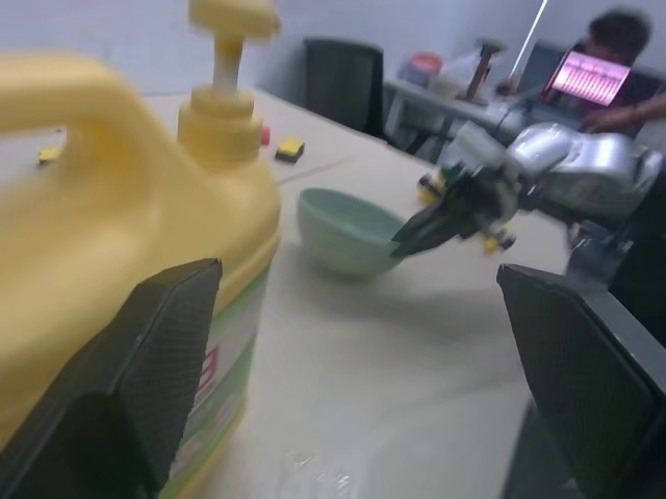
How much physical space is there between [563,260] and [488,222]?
0.29 meters

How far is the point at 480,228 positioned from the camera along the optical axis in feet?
1.20

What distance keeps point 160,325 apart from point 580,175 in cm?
40.6

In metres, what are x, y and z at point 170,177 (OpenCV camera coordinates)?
(-0.044, -0.020, 0.111)

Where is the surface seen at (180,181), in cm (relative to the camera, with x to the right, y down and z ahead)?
(-4.3, -1.9, 11.5)

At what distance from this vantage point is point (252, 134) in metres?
0.14

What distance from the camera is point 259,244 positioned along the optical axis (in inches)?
5.85

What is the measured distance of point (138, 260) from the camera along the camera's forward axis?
10.0 cm

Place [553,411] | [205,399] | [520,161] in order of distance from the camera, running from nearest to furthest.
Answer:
[553,411]
[205,399]
[520,161]

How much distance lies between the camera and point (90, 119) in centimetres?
9.0

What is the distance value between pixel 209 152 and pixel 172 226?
0.121 feet

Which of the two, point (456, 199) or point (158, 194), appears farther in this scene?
point (456, 199)

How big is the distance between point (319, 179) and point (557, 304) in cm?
56.2

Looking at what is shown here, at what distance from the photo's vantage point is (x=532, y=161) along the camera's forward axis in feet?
1.17

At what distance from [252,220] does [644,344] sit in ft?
0.37

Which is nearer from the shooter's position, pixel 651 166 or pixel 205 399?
pixel 205 399

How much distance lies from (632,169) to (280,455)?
0.39 metres

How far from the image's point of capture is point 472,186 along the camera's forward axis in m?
0.35

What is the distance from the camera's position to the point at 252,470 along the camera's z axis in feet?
0.78

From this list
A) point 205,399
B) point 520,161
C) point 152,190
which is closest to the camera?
point 152,190

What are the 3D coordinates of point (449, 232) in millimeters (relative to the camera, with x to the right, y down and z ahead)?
(105, -16, 368)

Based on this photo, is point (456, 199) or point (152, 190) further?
point (456, 199)

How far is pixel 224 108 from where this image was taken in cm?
13.1
